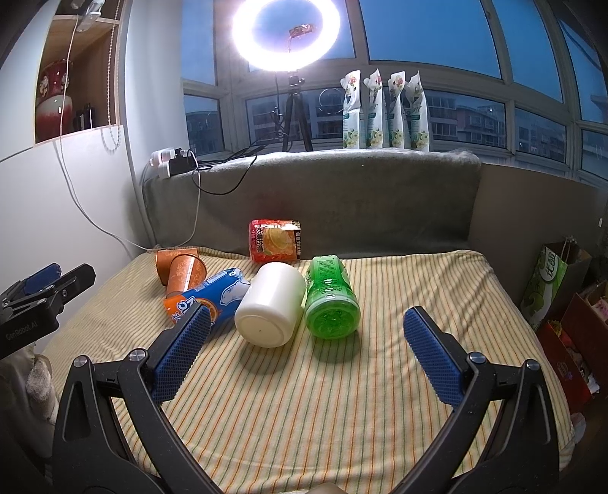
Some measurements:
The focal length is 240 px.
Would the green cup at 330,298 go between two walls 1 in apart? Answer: no
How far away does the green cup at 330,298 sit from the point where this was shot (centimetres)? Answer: roughly 24.7 cm
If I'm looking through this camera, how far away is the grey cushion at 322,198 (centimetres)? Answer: roughly 45.7 cm
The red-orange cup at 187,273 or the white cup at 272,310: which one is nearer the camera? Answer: the white cup
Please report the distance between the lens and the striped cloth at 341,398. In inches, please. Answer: roughly 7.4 in
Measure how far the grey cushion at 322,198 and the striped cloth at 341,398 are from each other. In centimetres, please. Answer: roughly 35.8 cm
